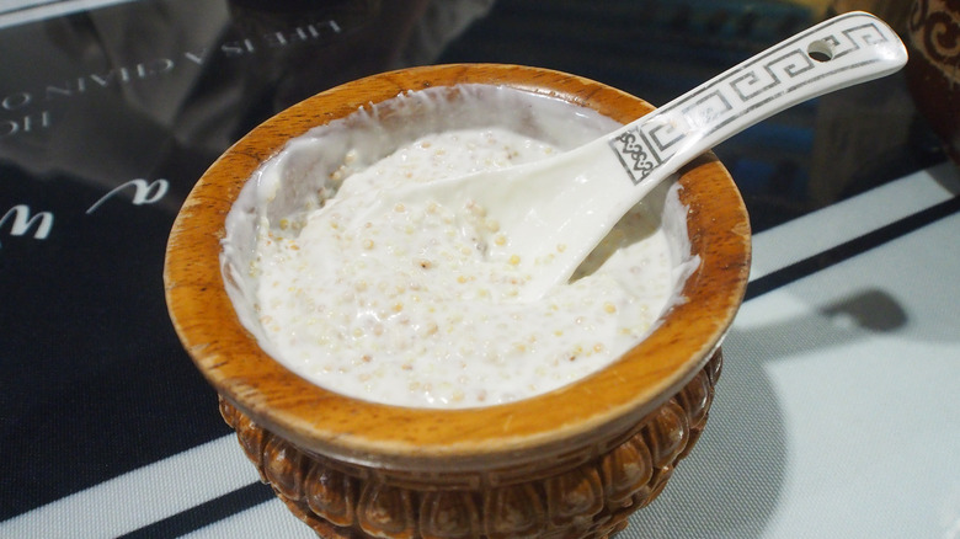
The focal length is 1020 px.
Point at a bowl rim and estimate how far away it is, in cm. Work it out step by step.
Location: (449, 428)
Edge pixels: (169, 310), (740, 300)
Size in pixels = √((740 - 169)² + (310 - 300)²) = 571 px
Actual size ≈ 10.5 cm
Depth = focal length · actual size / size in pixels = 1020 · 10.5 / 571 = 18.8 cm
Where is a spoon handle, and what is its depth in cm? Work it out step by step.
Location: (758, 92)
Edge pixels: (618, 156), (891, 31)
Size in pixels = √((891 - 618)² + (156 - 31)²) = 300 px
Actual size ≈ 6.7 cm
Depth = focal length · actual size / size in pixels = 1020 · 6.7 / 300 = 22.8 cm
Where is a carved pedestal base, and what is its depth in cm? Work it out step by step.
Location: (486, 494)
Edge pixels: (280, 497), (689, 449)
Size in pixels = √((689 - 280)² + (497 - 449)²) = 412 px
Actual size ≈ 7.9 cm
Depth = focal length · actual size / size in pixels = 1020 · 7.9 / 412 = 19.6 cm
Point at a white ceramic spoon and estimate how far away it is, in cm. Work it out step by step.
Location: (654, 149)
Edge pixels: (373, 208), (890, 31)
Size in pixels = √((890 - 373)² + (208 - 31)²) = 546 px
Actual size ≈ 12.6 cm
Depth = focal length · actual size / size in pixels = 1020 · 12.6 / 546 = 23.5 cm
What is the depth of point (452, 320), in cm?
21.6
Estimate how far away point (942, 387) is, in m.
0.26
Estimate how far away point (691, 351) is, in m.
0.18
